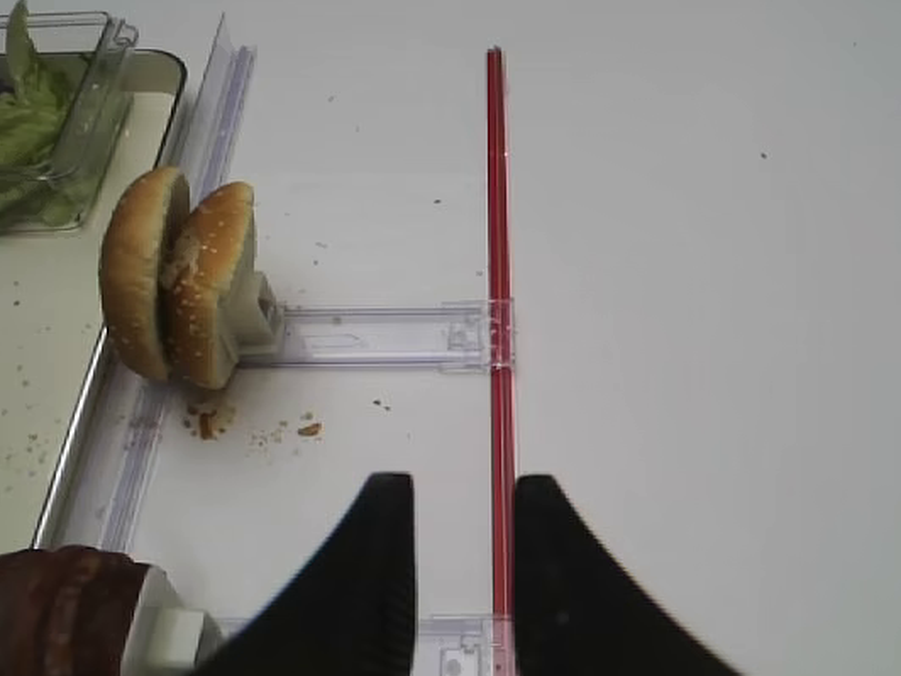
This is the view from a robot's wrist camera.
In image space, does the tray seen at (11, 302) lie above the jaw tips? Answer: Yes.
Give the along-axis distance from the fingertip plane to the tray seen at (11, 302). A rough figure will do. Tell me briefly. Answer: 11 inches more.
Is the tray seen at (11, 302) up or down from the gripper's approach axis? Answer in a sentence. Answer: It's down in the gripper's frame.
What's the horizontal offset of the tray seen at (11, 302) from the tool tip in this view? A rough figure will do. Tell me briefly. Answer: Probably 9 inches left.
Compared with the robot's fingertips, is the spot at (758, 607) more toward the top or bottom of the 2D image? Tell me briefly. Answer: The spot at (758, 607) is closer to the bottom edge than the robot's fingertips.
